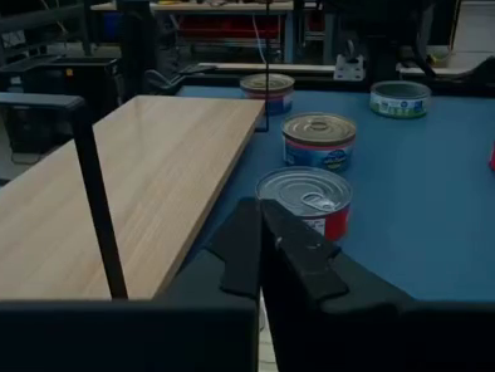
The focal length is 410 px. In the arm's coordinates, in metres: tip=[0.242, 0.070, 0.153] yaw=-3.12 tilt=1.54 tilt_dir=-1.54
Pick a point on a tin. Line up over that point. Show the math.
Tin: at (309, 190)
Where the gripper would land: below the image
Error right in the image ≈ 0.056 m
Error up in the image ≈ 0.230 m
Image right, in the arm's axes = (cos(yaw), sin(yaw)) = (cos(-3.12), sin(-3.12)) = (-1.000, -0.022)
Image up, in the arm's axes = (-sin(yaw), cos(yaw)) = (0.022, -1.000)
Move = error right · image right + error up · image up = 0.056 · (-1.000, -0.022) + 0.230 · (0.022, -1.000) = (-0.051, -0.231) m
New position = tip + move = (0.242, 0.070) + (-0.051, -0.231) = (0.191, -0.161) m
Distance to move = √((-0.051)² + (-0.231)²) = 0.237 m
Lined up to begin with (within 0.02 m)? 0.237 ≥ 0.02, so no
